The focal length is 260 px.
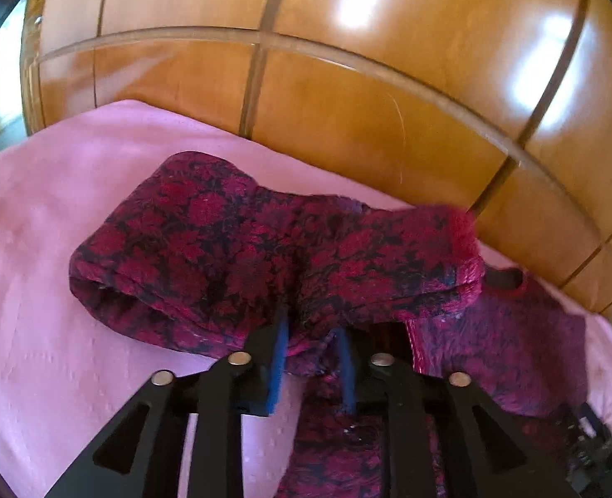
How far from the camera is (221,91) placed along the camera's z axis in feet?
1.023

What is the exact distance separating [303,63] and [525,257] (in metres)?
0.532

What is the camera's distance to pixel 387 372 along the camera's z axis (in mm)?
69

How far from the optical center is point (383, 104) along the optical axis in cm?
28.8

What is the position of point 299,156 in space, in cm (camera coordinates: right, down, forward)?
(-1.0, -13.8, 36.5)

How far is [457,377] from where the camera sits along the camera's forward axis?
62 millimetres

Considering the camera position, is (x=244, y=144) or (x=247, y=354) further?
(x=244, y=144)

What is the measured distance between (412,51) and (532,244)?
0.414 metres

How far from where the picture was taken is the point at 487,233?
1.234 ft

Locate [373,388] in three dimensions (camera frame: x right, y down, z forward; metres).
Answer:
(0.020, 0.042, 0.067)

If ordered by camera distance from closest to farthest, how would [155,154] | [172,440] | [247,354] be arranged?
[172,440] < [247,354] < [155,154]

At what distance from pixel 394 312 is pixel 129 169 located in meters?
0.278

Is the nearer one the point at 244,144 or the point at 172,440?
the point at 172,440

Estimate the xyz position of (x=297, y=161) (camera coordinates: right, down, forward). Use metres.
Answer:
(-0.012, -0.120, 0.339)

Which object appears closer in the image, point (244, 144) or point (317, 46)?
point (317, 46)

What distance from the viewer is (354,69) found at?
0.263 meters

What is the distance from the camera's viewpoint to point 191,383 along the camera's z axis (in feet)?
0.230

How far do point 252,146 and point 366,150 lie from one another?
161mm

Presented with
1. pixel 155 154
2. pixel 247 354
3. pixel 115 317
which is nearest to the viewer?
pixel 247 354

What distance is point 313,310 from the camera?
0.104 meters

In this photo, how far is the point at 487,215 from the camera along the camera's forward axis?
13.98 inches

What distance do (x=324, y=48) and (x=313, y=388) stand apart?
0.355m

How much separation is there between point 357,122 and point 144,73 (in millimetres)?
371
